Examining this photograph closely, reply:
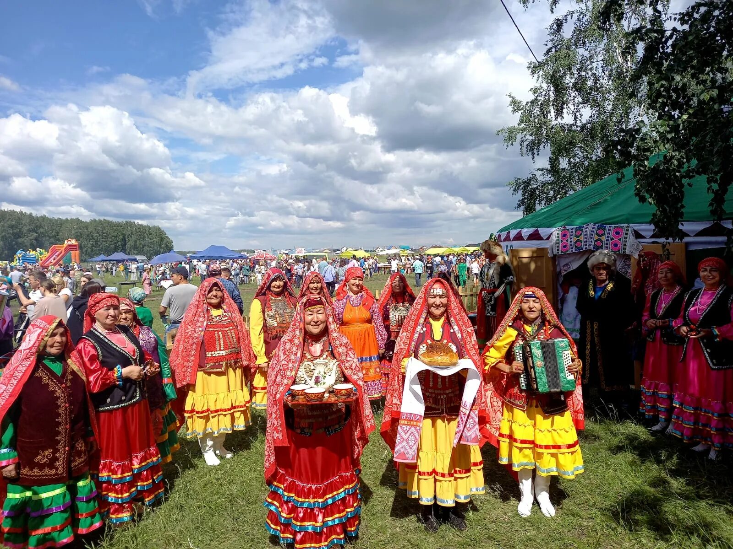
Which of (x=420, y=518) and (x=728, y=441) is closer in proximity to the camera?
(x=420, y=518)

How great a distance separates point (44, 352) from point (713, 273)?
21.7 feet

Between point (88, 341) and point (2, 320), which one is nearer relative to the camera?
point (88, 341)

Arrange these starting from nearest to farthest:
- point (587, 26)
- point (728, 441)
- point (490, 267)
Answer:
point (728, 441)
point (490, 267)
point (587, 26)

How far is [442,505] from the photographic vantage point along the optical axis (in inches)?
148

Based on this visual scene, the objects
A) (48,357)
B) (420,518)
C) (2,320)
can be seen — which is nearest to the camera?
(48,357)

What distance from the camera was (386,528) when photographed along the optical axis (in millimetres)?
3984

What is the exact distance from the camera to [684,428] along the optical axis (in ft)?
16.8

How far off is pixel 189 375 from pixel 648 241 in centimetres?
765

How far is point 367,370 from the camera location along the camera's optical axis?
21.9 feet

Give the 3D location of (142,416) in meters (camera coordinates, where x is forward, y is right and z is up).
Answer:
(4.01, -2.09, -1.33)

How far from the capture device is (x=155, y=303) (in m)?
22.2

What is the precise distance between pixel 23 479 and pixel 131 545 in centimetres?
111

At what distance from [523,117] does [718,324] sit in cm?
1356

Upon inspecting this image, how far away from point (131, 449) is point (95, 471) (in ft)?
1.01

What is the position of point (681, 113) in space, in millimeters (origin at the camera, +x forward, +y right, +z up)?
(4949, 3630, 1856)

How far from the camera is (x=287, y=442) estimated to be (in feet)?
11.1

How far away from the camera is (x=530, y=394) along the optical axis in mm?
3904

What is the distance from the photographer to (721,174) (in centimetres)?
468

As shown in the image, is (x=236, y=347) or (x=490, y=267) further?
(x=490, y=267)

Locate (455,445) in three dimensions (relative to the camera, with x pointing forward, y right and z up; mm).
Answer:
(3613, 746, -1440)

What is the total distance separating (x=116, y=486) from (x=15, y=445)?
0.91m

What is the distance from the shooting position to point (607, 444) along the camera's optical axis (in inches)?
218
